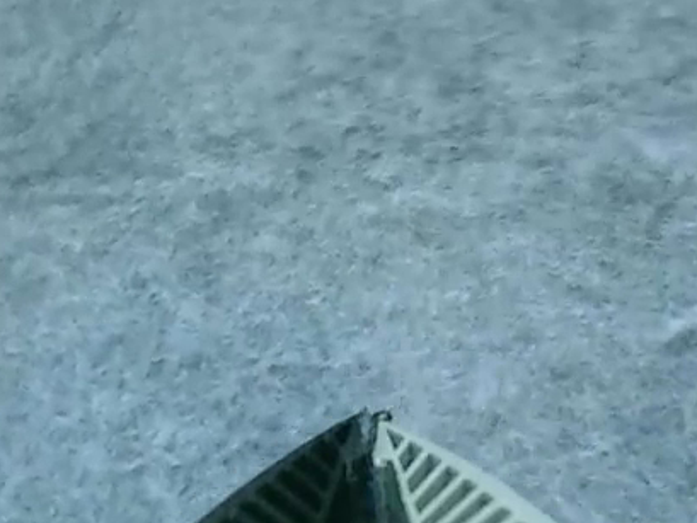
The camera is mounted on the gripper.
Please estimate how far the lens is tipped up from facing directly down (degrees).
18°
